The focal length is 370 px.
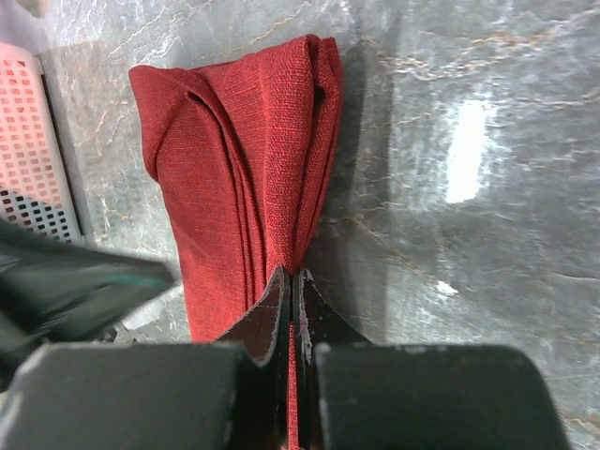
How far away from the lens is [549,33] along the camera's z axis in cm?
9.7

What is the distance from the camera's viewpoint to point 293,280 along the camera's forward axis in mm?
132

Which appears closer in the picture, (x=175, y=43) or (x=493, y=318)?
(x=493, y=318)

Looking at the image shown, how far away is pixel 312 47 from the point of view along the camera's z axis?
5.14 inches

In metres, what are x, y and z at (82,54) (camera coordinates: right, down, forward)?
(-0.206, -0.164, 0.347)

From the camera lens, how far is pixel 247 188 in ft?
0.632

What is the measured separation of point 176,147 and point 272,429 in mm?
195

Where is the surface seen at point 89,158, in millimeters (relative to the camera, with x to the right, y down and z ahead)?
(-239, -77, 416)

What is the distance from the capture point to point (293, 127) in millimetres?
138

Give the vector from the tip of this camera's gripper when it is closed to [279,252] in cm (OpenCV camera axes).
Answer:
(-0.6, -1.0, 0.5)

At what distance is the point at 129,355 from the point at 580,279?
123mm

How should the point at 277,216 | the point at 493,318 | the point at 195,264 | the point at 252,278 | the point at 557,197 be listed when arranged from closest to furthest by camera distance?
the point at 557,197, the point at 493,318, the point at 277,216, the point at 252,278, the point at 195,264

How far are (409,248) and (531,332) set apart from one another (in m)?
0.049

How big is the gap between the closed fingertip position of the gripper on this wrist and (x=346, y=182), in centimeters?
4.7

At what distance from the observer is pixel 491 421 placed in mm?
30

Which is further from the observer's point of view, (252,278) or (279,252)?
(252,278)

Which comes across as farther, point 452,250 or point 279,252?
point 279,252

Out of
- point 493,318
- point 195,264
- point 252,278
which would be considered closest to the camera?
point 493,318

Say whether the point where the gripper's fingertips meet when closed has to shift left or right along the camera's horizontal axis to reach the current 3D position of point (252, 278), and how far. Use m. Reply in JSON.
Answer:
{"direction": "left", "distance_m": 0.024}

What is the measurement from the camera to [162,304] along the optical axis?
0.368 meters

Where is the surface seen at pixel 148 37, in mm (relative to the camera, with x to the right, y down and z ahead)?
(-103, -129, 249)

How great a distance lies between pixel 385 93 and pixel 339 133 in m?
0.027

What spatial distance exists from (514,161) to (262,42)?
0.406 feet

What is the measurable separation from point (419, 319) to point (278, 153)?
89mm

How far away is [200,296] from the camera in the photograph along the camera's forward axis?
256mm

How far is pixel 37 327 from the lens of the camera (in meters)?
0.195

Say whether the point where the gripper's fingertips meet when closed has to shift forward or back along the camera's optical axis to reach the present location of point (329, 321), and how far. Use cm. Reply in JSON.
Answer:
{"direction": "back", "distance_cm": 5.8}
